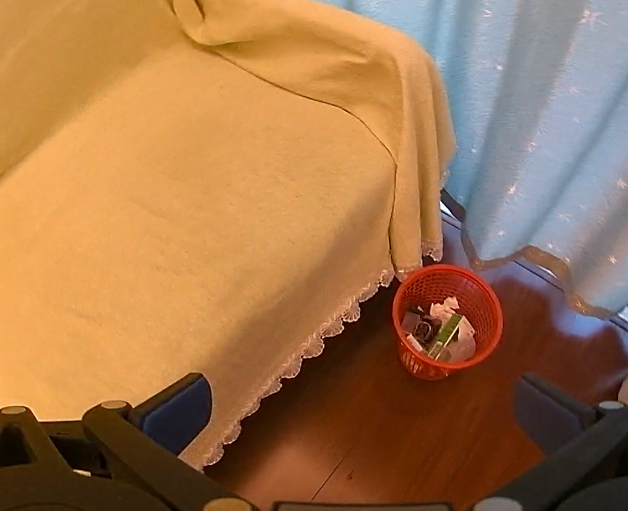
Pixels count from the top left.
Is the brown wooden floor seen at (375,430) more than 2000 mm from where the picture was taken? No.
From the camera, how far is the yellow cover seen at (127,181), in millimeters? Around 705 mm.
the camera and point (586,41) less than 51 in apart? Yes.
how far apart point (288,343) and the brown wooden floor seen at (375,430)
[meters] Around 0.274 m.
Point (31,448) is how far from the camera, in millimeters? Around 74 mm.
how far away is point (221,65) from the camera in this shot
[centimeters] Around 87.7 cm.
